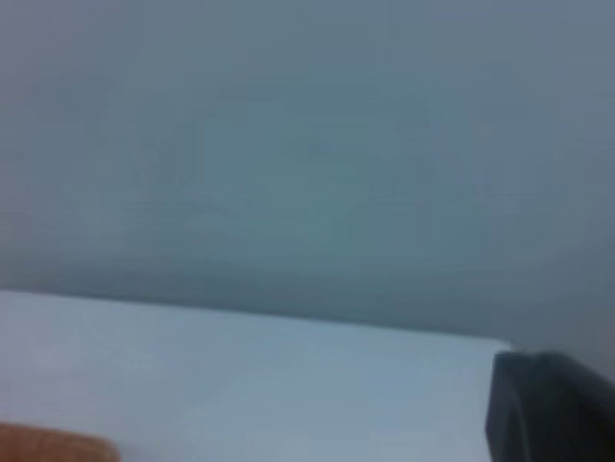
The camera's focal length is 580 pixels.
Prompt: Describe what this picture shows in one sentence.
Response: A blurry view of a white surface against a plain bluish-gray background, with part of a brown object at the bottom left and a dark object at the bottom right.

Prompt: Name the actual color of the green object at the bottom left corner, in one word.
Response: Brown

Prompt: which of the table at (288, 385) and the spot at (61, 176) does the camera see from farther away
Response: The spot at (61, 176)

Prompt: Tell me how much more distant the spot at (45, 242) is than the spot at (493, 76). (in mm) Roughly is fine.
Response: Approx. 228 mm

Prompt: Please tell me the depth of the spot at (208, 417) as seen from the camera. (in mm) Roughly is fine.
Response: Approx. 711 mm

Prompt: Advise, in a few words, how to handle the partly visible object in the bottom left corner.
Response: Get it fully in view first, then grasp gently.

